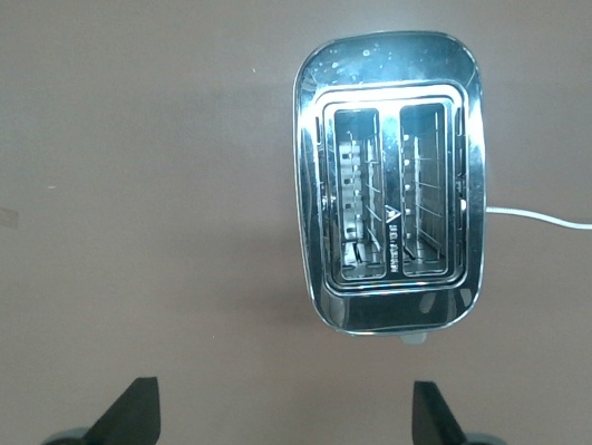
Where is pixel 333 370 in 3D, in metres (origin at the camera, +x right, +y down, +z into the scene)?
(0.051, 0.199, 0.570)

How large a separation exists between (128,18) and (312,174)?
338 mm

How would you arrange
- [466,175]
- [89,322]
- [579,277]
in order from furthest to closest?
[89,322] → [579,277] → [466,175]

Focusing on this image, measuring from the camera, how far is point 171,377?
1.923ft

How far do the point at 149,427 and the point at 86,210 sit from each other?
47.3cm

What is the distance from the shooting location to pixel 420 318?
1.188ft

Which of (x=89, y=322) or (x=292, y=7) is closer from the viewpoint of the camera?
(x=292, y=7)

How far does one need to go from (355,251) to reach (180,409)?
0.344 metres

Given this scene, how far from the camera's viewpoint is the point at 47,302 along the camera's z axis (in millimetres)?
582

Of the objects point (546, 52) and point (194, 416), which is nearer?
point (546, 52)

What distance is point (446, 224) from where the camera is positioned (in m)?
0.365

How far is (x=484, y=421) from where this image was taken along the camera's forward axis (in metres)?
0.567

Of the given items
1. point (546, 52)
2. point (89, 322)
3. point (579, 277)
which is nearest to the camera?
point (546, 52)

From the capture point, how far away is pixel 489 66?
50.3cm

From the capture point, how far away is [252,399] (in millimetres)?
583

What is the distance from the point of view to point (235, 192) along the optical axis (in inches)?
21.44

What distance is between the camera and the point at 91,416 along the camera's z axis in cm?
60.3

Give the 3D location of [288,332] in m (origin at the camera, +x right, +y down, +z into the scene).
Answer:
(-0.010, 0.146, 0.567)

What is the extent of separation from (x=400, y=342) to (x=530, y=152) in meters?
0.290

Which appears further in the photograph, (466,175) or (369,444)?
(369,444)

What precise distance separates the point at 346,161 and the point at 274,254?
0.546ft

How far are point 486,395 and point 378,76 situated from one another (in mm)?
457

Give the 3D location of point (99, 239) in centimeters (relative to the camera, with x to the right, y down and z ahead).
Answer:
(-25.1, 2.2, 56.5)
